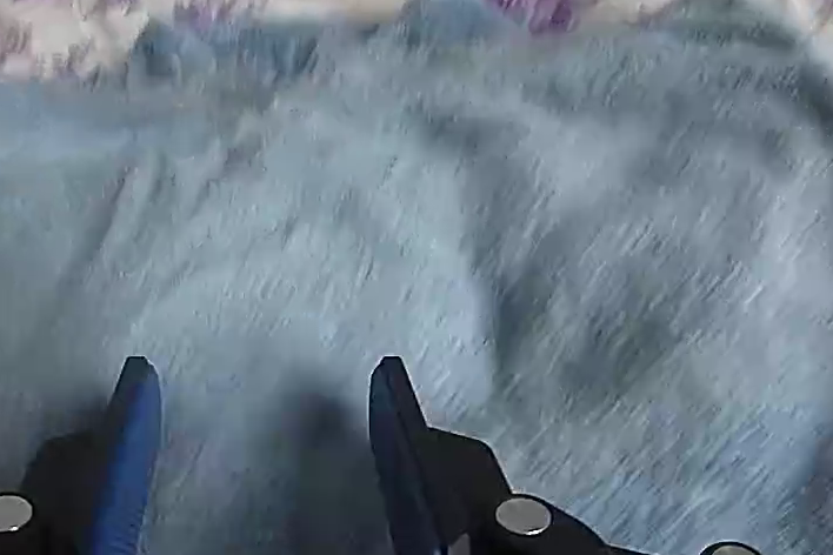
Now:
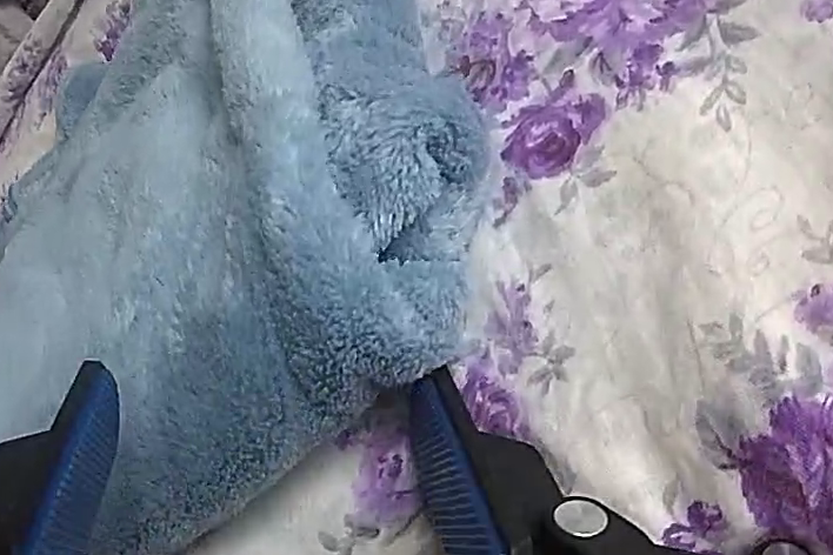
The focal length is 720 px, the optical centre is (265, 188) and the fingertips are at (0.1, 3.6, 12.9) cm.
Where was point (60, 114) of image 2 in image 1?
[411, 7]
